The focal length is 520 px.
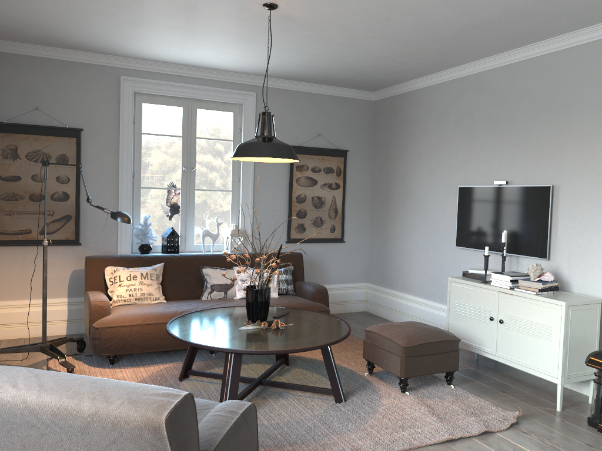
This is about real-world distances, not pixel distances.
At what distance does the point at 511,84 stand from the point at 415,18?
1325mm

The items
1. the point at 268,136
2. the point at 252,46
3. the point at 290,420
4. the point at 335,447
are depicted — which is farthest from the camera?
the point at 252,46

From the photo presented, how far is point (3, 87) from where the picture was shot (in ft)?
15.7

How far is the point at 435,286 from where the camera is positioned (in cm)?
548

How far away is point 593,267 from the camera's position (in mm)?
3896

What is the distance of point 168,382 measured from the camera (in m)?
3.83

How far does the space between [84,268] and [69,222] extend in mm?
473

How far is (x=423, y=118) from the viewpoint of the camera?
5675 mm

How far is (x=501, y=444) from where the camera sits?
10.0 feet

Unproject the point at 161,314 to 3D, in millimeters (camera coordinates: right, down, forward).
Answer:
(-1140, 755, 4255)

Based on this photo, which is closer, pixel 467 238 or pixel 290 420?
pixel 290 420

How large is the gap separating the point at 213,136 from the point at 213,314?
7.80ft

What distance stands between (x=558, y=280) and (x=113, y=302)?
12.1ft

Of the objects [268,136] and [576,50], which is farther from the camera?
[576,50]

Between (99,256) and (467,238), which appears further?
(467,238)

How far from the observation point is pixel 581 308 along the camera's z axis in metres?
3.60

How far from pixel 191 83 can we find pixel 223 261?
1.93m

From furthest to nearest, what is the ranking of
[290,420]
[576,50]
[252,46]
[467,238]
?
[467,238], [252,46], [576,50], [290,420]

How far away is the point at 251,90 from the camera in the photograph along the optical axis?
19.1 feet

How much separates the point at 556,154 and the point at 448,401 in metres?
2.14

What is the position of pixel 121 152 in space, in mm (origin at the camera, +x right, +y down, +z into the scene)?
(-1791, -693, 5217)

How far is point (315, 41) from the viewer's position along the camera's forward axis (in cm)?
443

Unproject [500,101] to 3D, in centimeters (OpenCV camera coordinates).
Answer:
(180, -109, 471)
